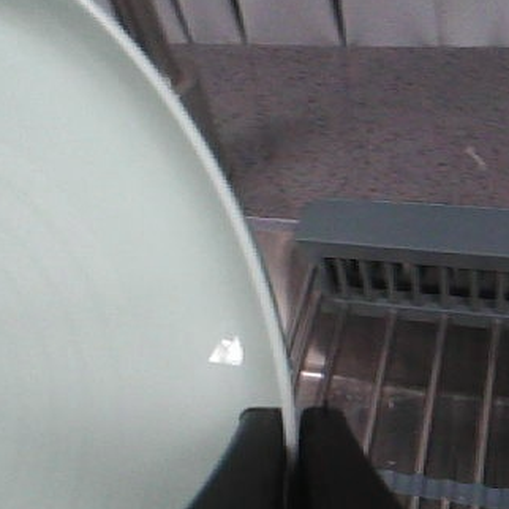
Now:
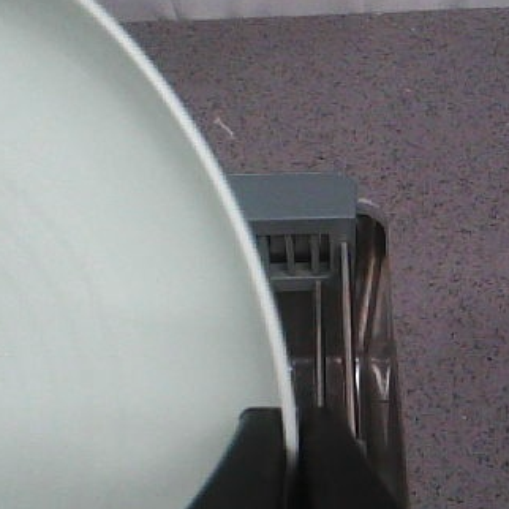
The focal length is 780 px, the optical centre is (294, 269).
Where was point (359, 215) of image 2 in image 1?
out of view
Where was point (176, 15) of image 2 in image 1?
[438, 40]
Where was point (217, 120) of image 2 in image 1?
[468, 150]
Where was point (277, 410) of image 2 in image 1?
on the gripper
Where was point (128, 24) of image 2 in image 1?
[391, 47]
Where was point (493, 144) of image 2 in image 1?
out of view
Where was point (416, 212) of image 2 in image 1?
out of view
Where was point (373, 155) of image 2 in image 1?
out of view
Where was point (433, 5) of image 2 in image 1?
out of view
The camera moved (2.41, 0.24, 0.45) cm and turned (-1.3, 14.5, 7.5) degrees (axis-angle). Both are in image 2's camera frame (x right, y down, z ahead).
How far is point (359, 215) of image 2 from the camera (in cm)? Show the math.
Match in image 1: out of view, so can't triangulate
Depth: about 48.9 cm
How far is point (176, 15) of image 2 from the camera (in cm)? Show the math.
Match in image 1: (438, 40)
Lens distortion: small
With the camera's turn undone = (438, 40) rotated by (1.3, -14.5, -7.5) degrees = (208, 19)
Disparity in x = 208 - 176 = 32 px
Pixels from centre = 208 - 294 = -86 px
Depth = (focal length * move right - pixels from centre * move ahead) / disparity = (780 * 2.41 - (-86) * 0.45) / 32 = (1879.8 - (-38.7)) / 32 = 1918.5 / 32 = 60.0 cm
